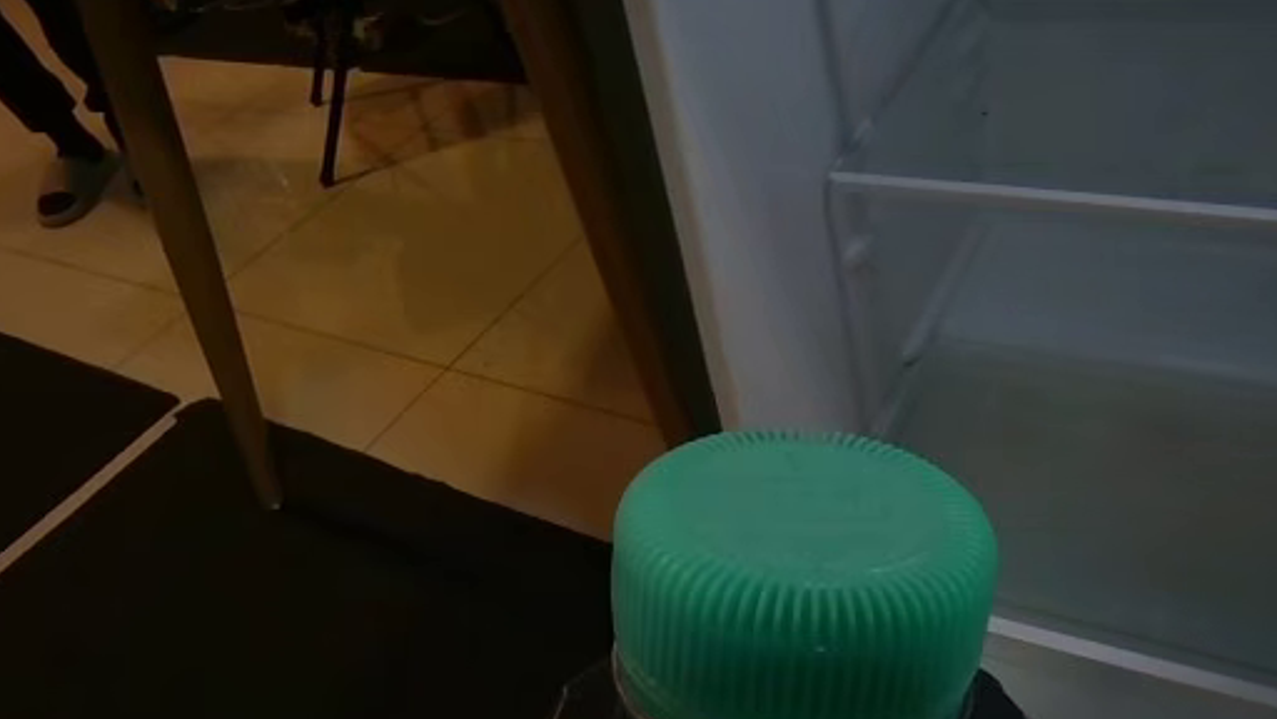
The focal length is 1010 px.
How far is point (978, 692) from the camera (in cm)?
7.7
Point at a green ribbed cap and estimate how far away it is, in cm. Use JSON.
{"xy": [801, 575], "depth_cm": 6.5}
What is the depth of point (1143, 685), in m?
0.553
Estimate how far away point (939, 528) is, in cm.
7.0
